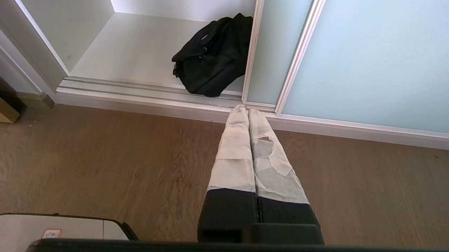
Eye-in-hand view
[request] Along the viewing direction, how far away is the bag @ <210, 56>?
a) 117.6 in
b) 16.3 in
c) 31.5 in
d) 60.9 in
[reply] c
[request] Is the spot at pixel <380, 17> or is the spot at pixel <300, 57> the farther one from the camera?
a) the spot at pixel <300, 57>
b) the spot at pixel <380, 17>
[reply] a
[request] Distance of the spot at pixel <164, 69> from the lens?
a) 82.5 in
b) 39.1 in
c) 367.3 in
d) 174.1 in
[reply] b
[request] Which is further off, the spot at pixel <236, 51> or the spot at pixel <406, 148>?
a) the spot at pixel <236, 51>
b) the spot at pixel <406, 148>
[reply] b
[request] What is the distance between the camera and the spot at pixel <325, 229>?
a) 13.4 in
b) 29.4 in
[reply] b
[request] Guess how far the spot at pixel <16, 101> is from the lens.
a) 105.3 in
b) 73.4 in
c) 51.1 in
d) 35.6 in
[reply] d
